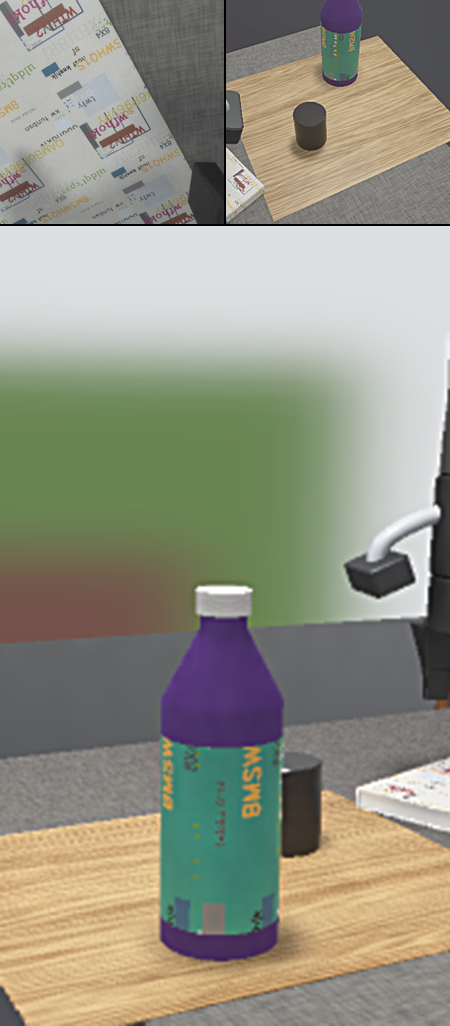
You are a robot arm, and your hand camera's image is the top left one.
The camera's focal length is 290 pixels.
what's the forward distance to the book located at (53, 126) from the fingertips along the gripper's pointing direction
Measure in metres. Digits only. 0.054
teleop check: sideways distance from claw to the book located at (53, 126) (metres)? left: 0.019
